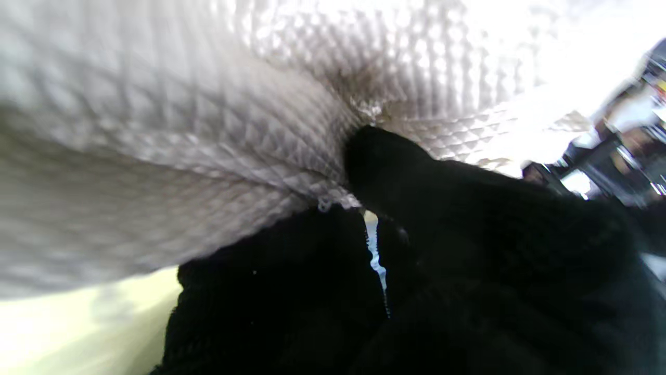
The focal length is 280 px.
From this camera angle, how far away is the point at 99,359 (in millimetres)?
168

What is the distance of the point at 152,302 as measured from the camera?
0.149 meters

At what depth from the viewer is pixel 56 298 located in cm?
10.2

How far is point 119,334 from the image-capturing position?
0.157 m

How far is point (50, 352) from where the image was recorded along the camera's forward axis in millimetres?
129

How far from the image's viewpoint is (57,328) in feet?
0.382

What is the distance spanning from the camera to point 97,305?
12.1 centimetres

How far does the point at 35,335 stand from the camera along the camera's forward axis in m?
0.111
